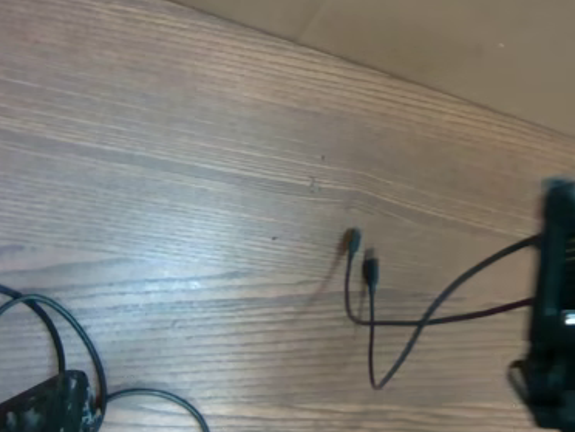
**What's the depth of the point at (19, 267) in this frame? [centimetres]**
Along the camera's viewing axis, the point at (19, 267) is 41.9 cm out.

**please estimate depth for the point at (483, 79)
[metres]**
From where the picture was taken, the point at (483, 79) is about 0.585 m away.

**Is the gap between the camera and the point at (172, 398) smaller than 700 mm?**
Yes.

